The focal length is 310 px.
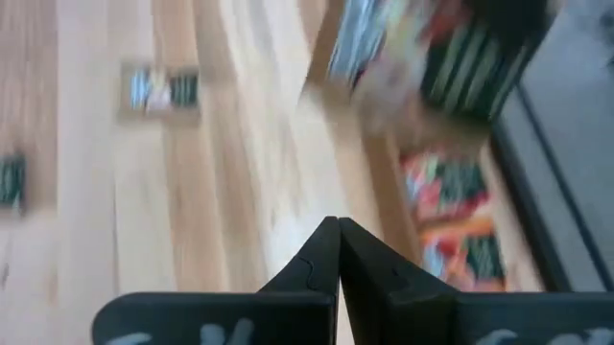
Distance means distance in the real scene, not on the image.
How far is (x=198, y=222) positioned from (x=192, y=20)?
234 mm

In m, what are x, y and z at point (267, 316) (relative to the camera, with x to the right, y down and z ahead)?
(-0.005, 0.016, 0.036)

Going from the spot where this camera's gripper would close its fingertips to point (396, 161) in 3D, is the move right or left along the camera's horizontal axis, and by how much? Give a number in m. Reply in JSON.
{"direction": "right", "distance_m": 0.079}

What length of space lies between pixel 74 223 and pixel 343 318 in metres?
0.255

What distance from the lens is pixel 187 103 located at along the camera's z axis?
321mm

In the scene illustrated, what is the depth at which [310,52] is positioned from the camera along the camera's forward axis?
1.272 ft

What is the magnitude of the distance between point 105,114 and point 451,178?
34.2 cm

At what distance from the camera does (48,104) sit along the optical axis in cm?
28.5

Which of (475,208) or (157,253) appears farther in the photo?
(475,208)

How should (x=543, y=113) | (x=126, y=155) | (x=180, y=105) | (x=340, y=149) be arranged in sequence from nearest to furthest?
(x=126, y=155) → (x=180, y=105) → (x=340, y=149) → (x=543, y=113)

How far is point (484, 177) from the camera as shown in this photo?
308mm

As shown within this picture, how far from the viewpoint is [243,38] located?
0.367m

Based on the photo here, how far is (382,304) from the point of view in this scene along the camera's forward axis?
0.201 ft

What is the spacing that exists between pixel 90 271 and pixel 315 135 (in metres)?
0.245

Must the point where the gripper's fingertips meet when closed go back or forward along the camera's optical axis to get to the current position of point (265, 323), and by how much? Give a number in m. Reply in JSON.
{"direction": "back", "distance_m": 0.073}

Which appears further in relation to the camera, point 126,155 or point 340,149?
point 340,149

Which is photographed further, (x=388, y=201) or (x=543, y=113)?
(x=543, y=113)

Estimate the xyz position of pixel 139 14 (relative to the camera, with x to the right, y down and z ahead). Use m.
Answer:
(-0.186, -0.176, 0.339)

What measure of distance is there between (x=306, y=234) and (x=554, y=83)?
7.042 ft

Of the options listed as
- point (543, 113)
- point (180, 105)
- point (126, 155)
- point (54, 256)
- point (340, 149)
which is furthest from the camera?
point (543, 113)

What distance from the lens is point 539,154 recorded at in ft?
5.337

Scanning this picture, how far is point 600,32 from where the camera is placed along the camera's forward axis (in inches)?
73.05

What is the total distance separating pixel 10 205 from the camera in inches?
9.93

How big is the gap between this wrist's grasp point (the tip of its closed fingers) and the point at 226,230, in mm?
208

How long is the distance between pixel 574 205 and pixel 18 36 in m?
2.093

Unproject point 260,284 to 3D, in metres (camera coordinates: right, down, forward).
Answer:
(-0.045, 0.101, 0.287)

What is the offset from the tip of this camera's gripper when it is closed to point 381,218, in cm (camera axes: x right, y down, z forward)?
(6.9, 2.9, 23.1)
